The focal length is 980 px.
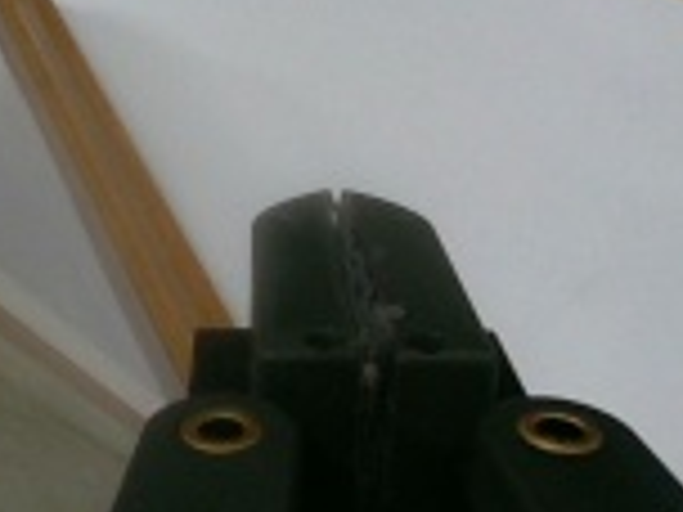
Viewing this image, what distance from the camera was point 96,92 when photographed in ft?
0.922

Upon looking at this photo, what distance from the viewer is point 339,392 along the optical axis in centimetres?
8.2

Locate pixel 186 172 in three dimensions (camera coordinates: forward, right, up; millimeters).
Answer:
(265, -43, 23)

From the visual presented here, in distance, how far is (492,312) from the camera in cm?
23.0

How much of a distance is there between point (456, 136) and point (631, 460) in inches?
8.11

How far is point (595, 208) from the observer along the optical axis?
0.828 feet

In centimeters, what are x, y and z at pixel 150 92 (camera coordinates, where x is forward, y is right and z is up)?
(29.1, -5.8, 5.0)

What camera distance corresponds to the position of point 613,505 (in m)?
0.068

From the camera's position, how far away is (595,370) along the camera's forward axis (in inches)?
8.57

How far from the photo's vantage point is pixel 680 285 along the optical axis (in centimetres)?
23.5

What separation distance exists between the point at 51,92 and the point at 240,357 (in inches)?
8.04

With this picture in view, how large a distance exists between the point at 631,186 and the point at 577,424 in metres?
0.192

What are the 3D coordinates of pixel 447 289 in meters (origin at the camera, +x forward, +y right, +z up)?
(0.092, 0.009, -0.003)

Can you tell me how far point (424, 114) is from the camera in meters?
0.281

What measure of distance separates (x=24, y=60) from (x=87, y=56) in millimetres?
24

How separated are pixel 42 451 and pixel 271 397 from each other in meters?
0.035

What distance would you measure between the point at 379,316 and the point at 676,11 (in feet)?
0.856

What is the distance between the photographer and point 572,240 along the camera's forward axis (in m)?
0.245

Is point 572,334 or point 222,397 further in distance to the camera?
point 572,334
